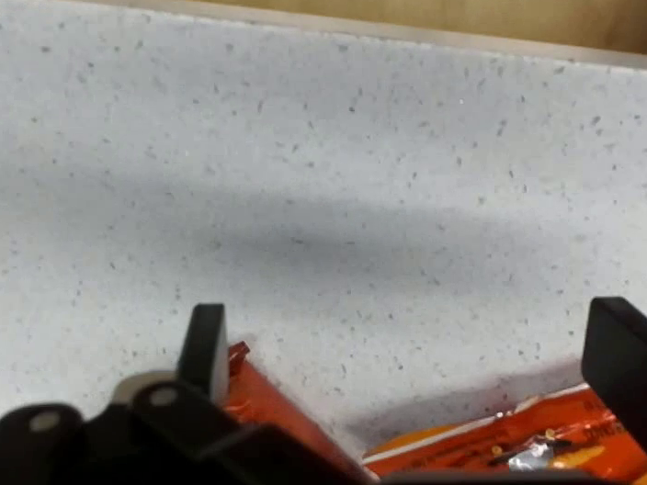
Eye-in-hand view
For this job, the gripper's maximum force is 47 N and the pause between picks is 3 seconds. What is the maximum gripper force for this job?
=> The maximum gripper force for this job is 47 N.
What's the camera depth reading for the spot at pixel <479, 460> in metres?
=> 0.267
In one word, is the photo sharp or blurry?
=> Blurry
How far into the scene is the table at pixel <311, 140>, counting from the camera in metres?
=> 0.241
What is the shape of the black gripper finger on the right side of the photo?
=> Roughly rectangular and blocky
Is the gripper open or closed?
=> It is open
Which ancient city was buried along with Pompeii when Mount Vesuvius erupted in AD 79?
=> Herculaneum was buried along with Pompeii in that eruption.
